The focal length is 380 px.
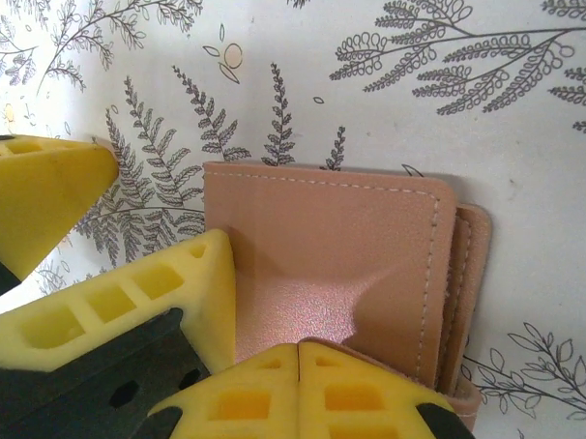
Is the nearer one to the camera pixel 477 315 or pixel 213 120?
pixel 477 315

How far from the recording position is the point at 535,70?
7.3cm

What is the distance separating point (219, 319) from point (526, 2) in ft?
0.308

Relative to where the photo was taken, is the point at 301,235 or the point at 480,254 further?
the point at 301,235

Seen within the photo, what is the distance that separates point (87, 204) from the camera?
15.8cm

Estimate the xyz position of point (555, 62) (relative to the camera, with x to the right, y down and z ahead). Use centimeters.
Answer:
(5.0, -3.0, 7.1)

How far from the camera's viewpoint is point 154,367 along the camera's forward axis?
0.075 metres

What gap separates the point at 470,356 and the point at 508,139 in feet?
0.167

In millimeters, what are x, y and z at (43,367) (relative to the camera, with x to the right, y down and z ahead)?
(-44, 26, 65)

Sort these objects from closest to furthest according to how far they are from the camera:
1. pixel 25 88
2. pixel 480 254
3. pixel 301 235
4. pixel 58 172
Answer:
pixel 480 254, pixel 301 235, pixel 58 172, pixel 25 88

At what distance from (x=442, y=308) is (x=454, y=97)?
0.047 metres

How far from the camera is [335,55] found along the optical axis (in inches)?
3.77

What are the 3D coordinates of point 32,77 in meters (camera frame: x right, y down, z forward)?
(-0.133, -0.072, 0.191)

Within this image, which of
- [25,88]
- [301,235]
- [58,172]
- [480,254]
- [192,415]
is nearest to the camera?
[192,415]

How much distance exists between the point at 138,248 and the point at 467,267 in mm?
132

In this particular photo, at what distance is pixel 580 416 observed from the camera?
0.258 ft

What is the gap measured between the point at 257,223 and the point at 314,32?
5.5 centimetres

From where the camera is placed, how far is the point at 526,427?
3.35 inches

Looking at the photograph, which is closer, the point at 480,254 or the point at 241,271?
the point at 480,254

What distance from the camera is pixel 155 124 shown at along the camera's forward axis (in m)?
0.141

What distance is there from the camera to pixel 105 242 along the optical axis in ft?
0.583

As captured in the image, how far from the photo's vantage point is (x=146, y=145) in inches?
5.78

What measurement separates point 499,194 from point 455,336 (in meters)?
0.035
